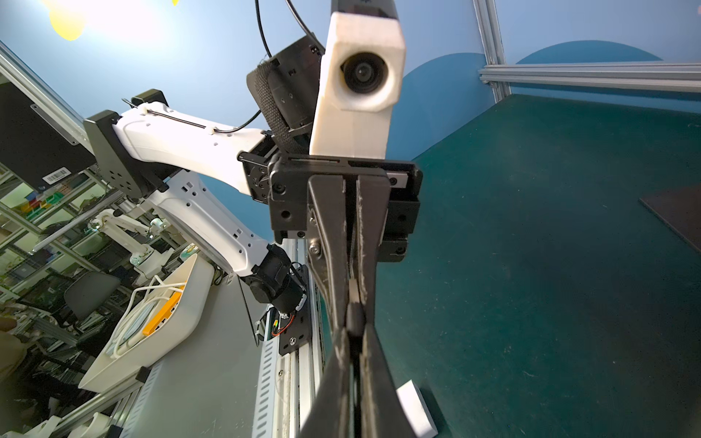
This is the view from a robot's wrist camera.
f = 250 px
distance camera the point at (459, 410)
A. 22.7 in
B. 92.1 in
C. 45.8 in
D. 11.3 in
D

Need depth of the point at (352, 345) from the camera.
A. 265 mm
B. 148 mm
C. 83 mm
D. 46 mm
C

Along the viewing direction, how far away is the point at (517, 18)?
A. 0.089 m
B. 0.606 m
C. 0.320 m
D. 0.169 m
B

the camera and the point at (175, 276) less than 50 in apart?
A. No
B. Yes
B

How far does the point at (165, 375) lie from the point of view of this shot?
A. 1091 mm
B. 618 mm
B

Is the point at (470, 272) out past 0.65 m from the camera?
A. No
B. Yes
A

